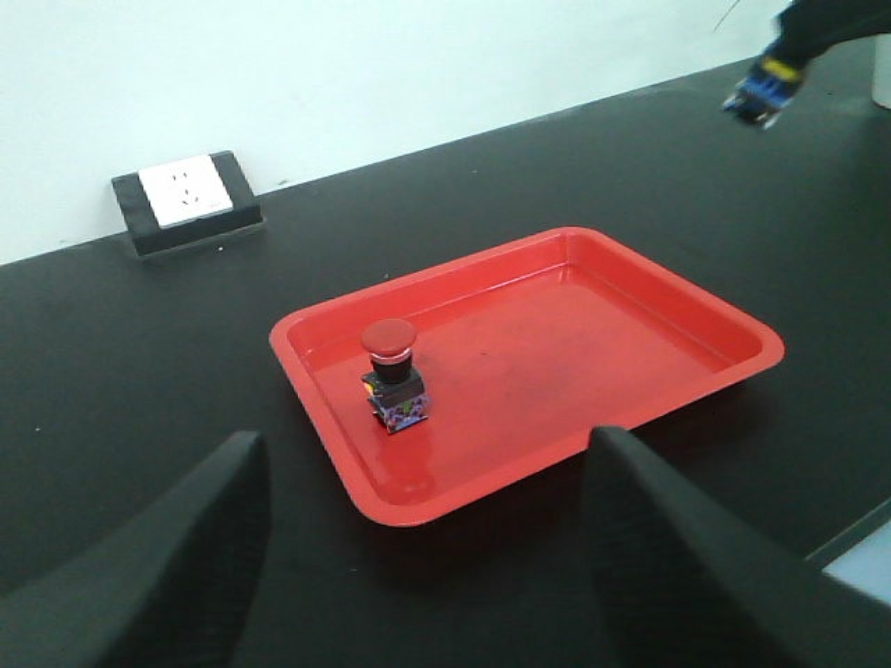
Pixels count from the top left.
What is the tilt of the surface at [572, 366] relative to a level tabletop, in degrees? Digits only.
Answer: 1
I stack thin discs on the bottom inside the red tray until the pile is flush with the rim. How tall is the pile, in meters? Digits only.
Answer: 0.03
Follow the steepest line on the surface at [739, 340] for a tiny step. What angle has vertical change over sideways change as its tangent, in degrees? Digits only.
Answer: 71
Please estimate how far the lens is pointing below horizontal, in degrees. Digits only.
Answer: 35
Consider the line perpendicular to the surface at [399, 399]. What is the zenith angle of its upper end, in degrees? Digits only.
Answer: 86
